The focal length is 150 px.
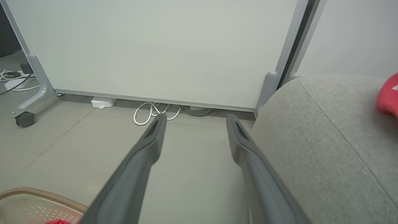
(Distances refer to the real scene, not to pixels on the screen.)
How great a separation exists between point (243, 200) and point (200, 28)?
522mm

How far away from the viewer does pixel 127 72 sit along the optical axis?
598 mm

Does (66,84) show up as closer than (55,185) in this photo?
No

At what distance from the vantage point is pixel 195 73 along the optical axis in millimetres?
569

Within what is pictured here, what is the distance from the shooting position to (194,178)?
1.512ft

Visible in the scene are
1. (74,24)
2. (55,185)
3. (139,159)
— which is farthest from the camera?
(74,24)

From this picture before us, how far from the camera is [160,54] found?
540mm

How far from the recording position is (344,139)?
14.2 cm

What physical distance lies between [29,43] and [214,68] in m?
0.748

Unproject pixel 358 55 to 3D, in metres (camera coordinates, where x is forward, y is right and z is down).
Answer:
(0.457, 0.514, -0.178)

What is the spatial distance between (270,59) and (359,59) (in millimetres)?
280

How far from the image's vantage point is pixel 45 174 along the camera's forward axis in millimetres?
442

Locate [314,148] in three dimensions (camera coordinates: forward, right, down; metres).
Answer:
(0.160, 0.126, 0.039)

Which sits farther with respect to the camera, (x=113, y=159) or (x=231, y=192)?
(x=113, y=159)

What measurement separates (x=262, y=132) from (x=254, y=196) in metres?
0.243

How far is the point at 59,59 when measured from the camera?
1.963 ft

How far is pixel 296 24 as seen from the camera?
0.440 meters

